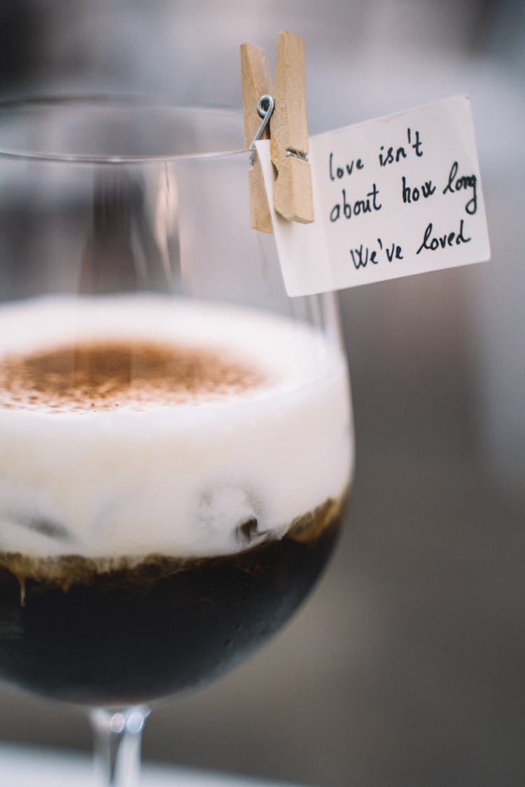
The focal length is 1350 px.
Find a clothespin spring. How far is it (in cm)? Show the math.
Position in the image: (265, 119)
Edges: (259, 99), (286, 155)
Span in pixels = sqrt((286 - 259)**2 + (155 - 99)**2) = 62 px
Physical span ~ 1.1 cm
Depth = focal length * physical span / span in pixels = 1350 * 1.1 / 62 = 24.0 cm
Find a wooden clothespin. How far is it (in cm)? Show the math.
Position in the image: (278, 130)
Edges: (271, 231), (278, 33)
Span in pixels = sqrt((278 - 271)**2 + (231 - 33)**2) = 198 px
Physical span ~ 3.5 cm
Depth = focal length * physical span / span in pixels = 1350 * 3.5 / 198 = 23.9 cm
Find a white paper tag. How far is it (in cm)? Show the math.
Position in the image: (386, 201)
Edges: (280, 259), (475, 150)
Span in pixels = sqrt((475 - 280)**2 + (259 - 150)**2) = 223 px
Physical span ~ 4.0 cm
Depth = focal length * physical span / span in pixels = 1350 * 4.0 / 223 = 24.2 cm
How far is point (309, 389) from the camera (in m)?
0.254
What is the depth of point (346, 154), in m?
0.247
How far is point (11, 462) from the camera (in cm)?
23.4
